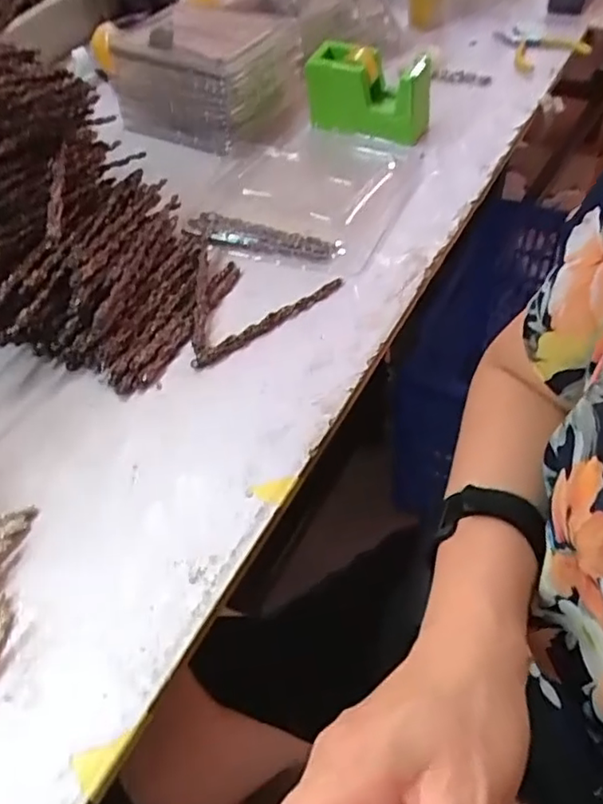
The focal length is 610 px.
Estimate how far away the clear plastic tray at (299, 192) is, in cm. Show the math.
Edges: (226, 169), (381, 241)
Real size ≈ 18.8 cm
Size in pixels = √((381 - 226)² + (241 - 169)²) = 171 px
Distance = focal length × real size / size in pixels = 610 × 18.8 / 171 = 67.1 cm
